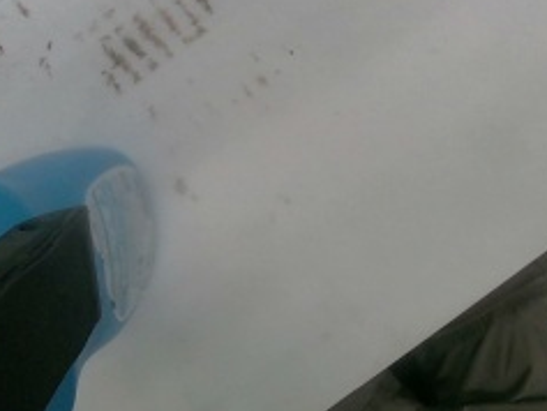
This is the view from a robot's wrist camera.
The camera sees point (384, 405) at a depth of 44 cm.
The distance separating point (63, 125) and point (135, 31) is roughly 7 cm.
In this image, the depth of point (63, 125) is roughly 28 cm.
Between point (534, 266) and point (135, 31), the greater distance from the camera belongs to point (534, 266).
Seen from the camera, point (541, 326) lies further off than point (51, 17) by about 16 cm.
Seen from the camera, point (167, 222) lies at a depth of 29 cm.
